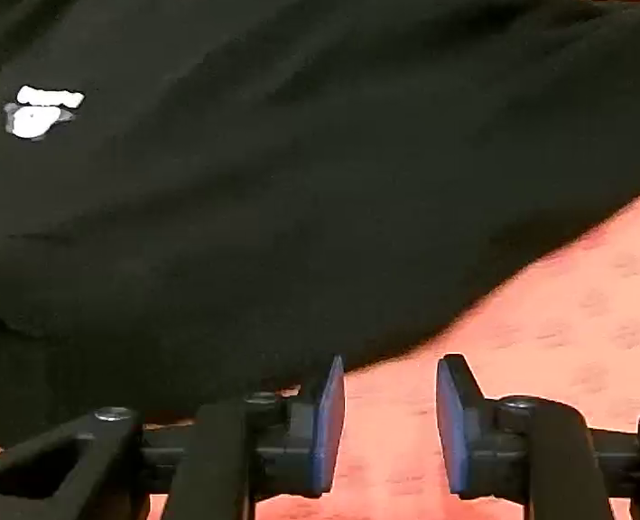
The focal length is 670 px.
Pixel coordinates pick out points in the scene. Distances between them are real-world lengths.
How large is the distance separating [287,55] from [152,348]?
16.2 centimetres

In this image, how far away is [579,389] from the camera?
0.22m

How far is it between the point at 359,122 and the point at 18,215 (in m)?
0.18

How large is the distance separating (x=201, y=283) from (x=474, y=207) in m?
0.11

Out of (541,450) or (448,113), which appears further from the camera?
(448,113)

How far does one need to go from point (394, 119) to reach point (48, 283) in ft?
0.56

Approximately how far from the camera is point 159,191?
0.30 m

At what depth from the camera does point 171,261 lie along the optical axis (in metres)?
0.28

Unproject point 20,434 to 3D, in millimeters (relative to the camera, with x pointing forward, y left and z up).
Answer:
(255, 125, -73)

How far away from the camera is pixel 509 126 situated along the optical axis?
0.27m

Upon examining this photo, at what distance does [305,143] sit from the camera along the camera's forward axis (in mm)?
294

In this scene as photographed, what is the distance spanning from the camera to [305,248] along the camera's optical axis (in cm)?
26.6

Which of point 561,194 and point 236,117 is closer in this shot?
point 561,194

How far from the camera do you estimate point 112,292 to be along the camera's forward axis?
0.916ft

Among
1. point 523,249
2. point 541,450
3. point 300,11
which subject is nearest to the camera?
point 541,450

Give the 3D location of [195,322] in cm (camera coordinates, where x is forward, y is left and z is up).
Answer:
(26.2, 4.9, -2.5)

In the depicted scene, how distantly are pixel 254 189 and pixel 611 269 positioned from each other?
15.0 cm

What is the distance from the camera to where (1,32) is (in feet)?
1.38

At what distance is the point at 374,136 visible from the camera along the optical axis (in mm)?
286

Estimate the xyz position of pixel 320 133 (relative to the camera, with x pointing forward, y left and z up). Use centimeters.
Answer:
(29.5, 0.0, 5.6)

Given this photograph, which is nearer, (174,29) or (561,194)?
(561,194)

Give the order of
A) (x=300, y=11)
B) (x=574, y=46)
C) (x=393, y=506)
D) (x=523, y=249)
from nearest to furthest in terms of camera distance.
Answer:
(x=393, y=506) < (x=523, y=249) < (x=574, y=46) < (x=300, y=11)
